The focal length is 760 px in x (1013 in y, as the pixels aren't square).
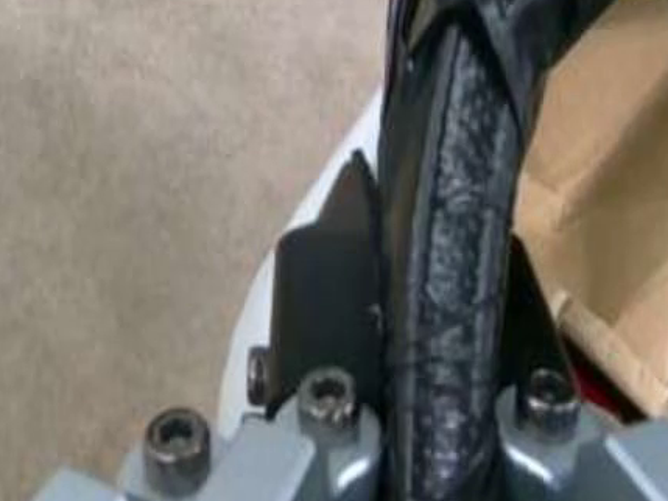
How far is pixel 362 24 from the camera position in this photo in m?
1.104

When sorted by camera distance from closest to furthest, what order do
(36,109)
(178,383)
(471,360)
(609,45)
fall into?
(471,360) < (609,45) < (178,383) < (36,109)

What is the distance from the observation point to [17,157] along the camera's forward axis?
743mm

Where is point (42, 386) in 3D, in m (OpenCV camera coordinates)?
(-0.250, 0.087, 0.646)

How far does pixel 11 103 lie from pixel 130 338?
0.236 meters

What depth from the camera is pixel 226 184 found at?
84.7 centimetres

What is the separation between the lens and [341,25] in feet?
3.558

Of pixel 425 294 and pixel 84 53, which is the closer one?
pixel 425 294

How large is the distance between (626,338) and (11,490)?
0.563 meters

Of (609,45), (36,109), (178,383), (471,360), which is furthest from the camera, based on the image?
(36,109)

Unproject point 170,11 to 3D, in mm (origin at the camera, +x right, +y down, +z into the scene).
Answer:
(-206, -226, 942)

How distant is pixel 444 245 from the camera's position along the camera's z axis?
90 millimetres

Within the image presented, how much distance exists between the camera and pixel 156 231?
0.775 m

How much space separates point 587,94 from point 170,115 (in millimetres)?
733

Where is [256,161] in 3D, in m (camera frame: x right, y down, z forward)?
(-0.091, -0.079, 0.882)

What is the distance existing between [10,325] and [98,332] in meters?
0.076

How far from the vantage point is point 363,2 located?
1.134m

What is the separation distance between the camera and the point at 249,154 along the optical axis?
0.884 metres

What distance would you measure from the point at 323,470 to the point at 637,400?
0.261ft

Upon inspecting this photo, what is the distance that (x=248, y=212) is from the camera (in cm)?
84.0

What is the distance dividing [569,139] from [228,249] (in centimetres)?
65.4

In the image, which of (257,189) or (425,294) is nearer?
(425,294)
